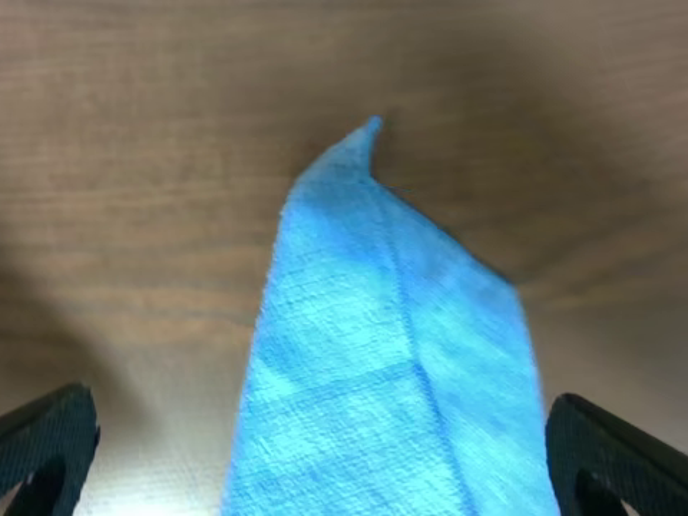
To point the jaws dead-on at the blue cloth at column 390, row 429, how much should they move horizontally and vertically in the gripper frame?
right by 4 cm; down by 11 cm
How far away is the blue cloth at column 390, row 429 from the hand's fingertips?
16 cm
